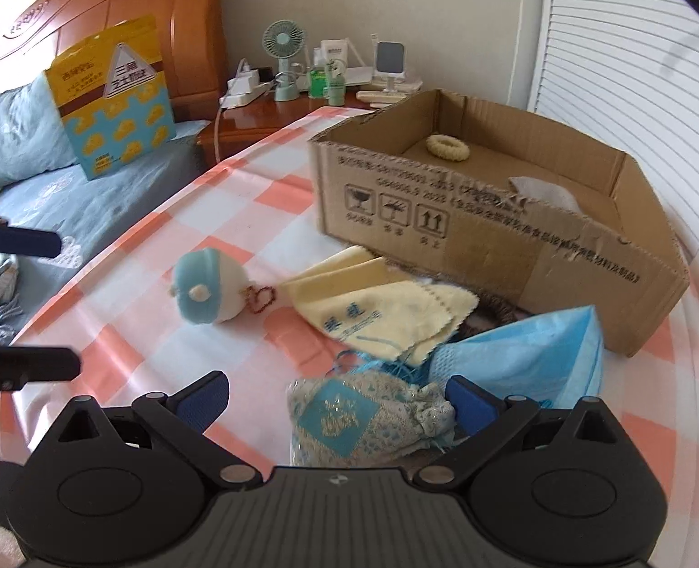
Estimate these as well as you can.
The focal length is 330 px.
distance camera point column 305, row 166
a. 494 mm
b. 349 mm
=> b. 349 mm
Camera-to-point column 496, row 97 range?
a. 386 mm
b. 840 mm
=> b. 840 mm
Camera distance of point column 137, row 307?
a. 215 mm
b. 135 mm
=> a. 215 mm
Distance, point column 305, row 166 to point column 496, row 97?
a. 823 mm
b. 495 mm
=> a. 823 mm
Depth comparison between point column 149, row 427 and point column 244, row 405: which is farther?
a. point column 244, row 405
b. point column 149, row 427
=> a. point column 244, row 405
